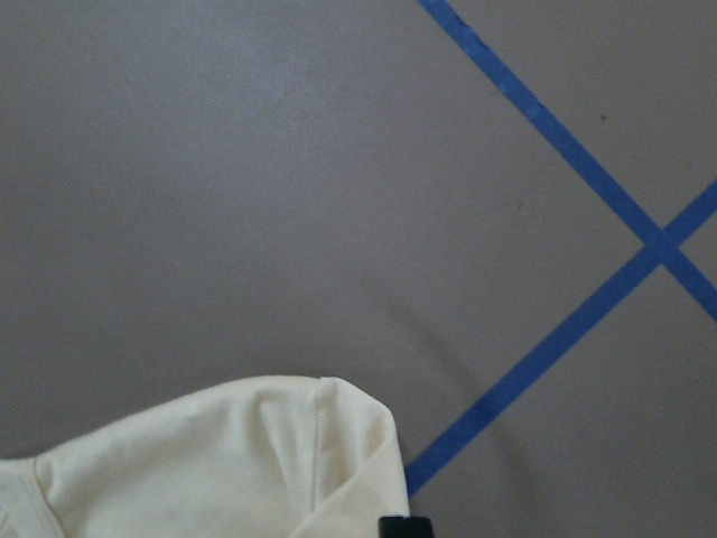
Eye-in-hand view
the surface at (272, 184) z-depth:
22.2 cm
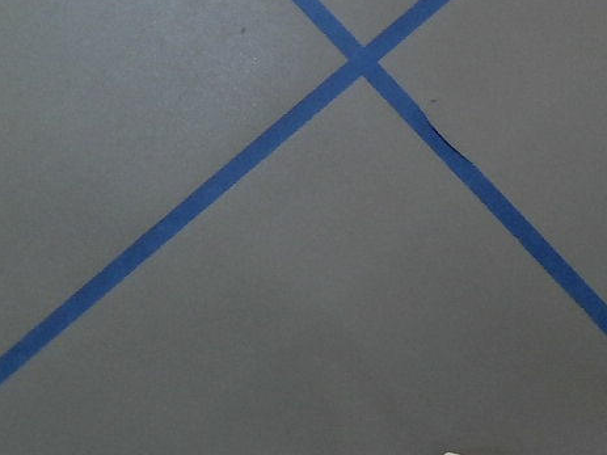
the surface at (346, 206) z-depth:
28.8 cm
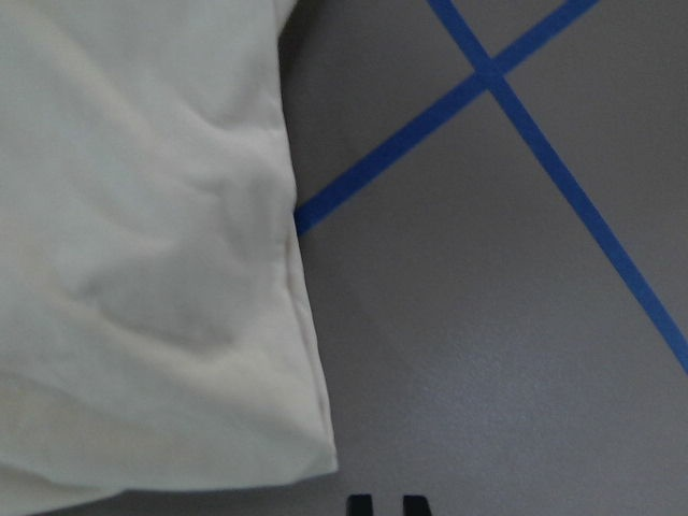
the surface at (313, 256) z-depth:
20.9 cm
